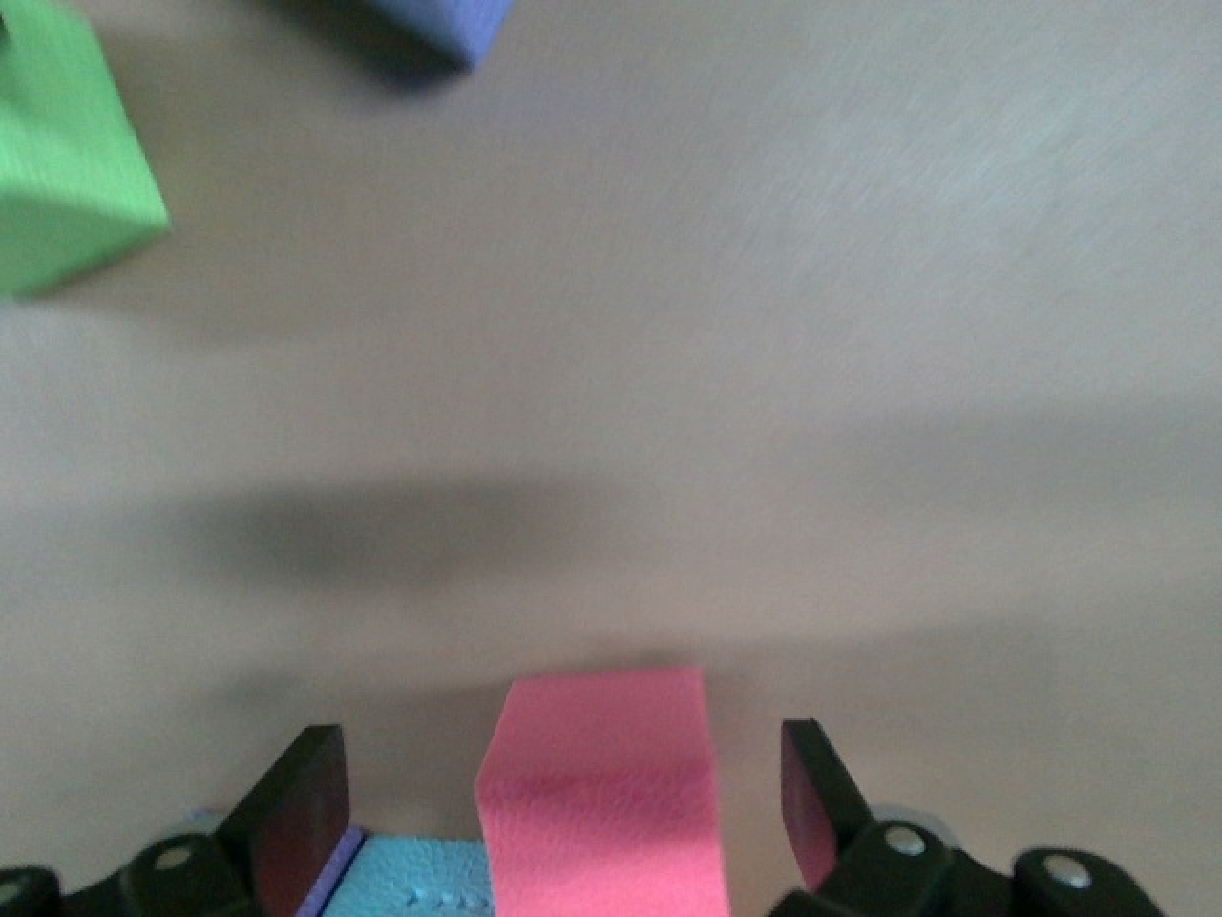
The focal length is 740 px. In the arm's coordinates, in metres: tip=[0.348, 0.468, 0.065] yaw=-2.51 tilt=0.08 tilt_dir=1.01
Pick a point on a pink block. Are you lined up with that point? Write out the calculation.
Pink block: at (596, 784)
Where the gripper would land: (595, 622)
Offset right in the image ~ 0.005 m
Offset up in the image ~ -0.019 m
Image right, in the arm's axes = (cos(yaw), sin(yaw)) = (cos(-2.51), sin(-2.51)) = (-0.807, -0.590)
Image up, in the arm's axes = (-sin(yaw), cos(yaw)) = (0.590, -0.807)
Move = offset right * image right + offset up * image up = 0.005 * (-0.807, -0.590) + (-0.019) * (0.590, -0.807) = (-0.015, 0.012) m
Goal = tip + move = (0.348, 0.468) + (-0.015, 0.012) = (0.333, 0.480) m
Length of the move = sqrt((-0.015)**2 + 0.012**2) = 0.019 m
Lined up (within 0.02 m)? 0.019 < 0.02, so yes
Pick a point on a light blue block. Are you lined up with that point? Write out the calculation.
Light blue block: at (401, 877)
Where the gripper would land: (595, 622)
Offset right in the image ~ -0.061 m
Offset up in the image ~ -0.078 m
Image right, in the arm's axes = (cos(yaw), sin(yaw)) = (cos(-2.51), sin(-2.51)) = (-0.807, -0.590)
Image up, in the arm's axes = (-sin(yaw), cos(yaw)) = (0.590, -0.807)
Move = offset right * image right + offset up * image up = -0.061 * (-0.807, -0.590) + (-0.078) * (0.590, -0.807) = (0.003, 0.099) m
Goal = tip + move = (0.348, 0.468) + (0.003, 0.099) = (0.351, 0.567) m
Length of the move = sqrt(0.003**2 + 0.099**2) = 0.099 m
Lined up (within 0.02 m)? 0.099 >= 0.02, so no
